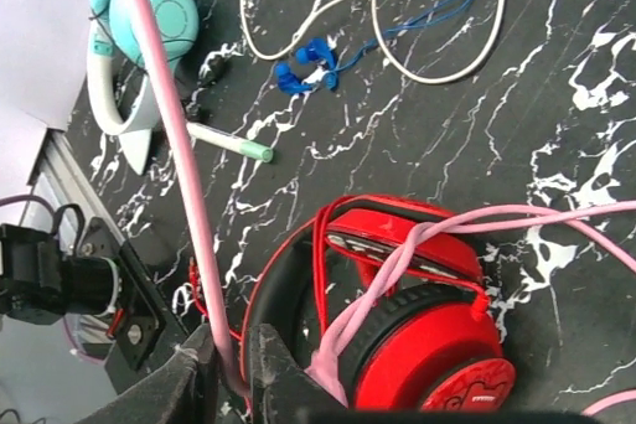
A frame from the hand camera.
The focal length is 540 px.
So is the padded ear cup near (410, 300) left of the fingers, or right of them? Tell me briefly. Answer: Right, no doubt.
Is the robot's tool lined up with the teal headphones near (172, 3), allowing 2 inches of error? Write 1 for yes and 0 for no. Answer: 0
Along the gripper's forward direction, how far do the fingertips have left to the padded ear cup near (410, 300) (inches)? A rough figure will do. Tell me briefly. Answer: Approximately 3 inches.
